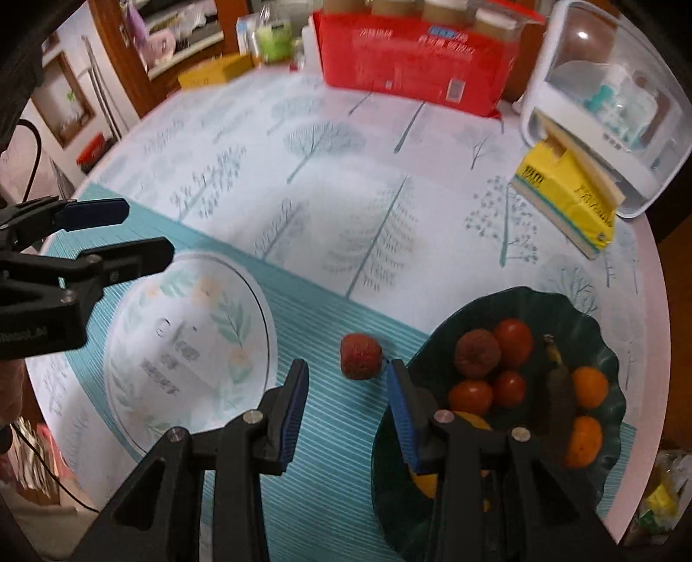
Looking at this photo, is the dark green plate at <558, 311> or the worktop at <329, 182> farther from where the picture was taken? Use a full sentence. Between the dark green plate at <558, 311> and the worktop at <329, 182>, the greater distance from the camera belongs to the worktop.
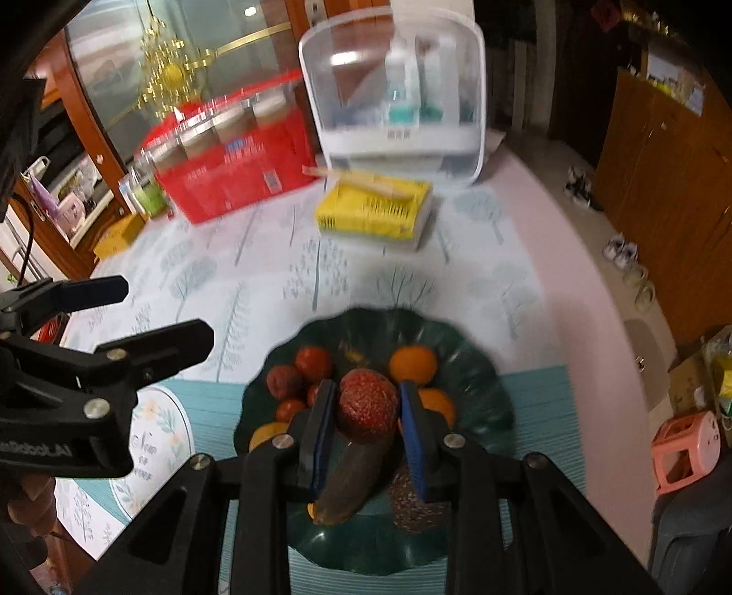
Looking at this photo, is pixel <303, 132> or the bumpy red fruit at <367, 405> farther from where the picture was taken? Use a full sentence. Between pixel <303, 132> and the bumpy red fruit at <367, 405>, the greater distance from the camera belongs to pixel <303, 132>.
